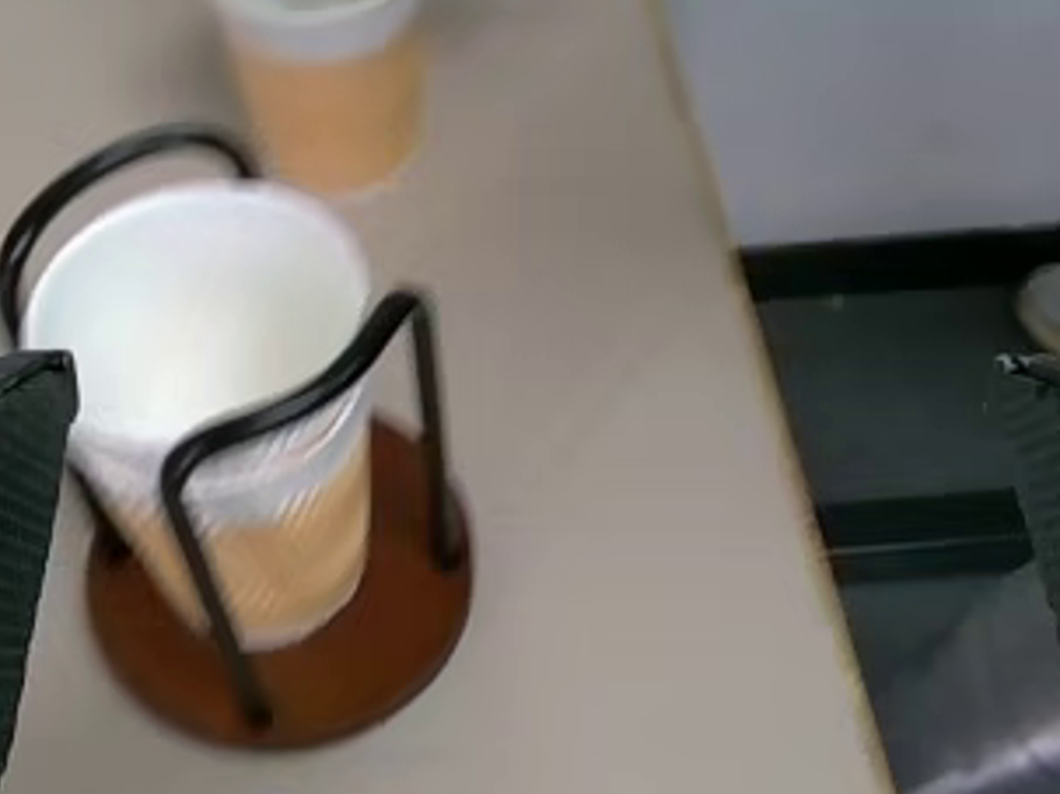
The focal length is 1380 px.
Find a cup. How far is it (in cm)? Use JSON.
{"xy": [327, 43], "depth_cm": 39.9}
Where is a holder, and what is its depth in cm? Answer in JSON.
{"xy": [334, 683], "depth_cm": 32.9}
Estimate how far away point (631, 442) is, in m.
0.379
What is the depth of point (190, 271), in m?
0.292
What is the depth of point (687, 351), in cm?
39.8
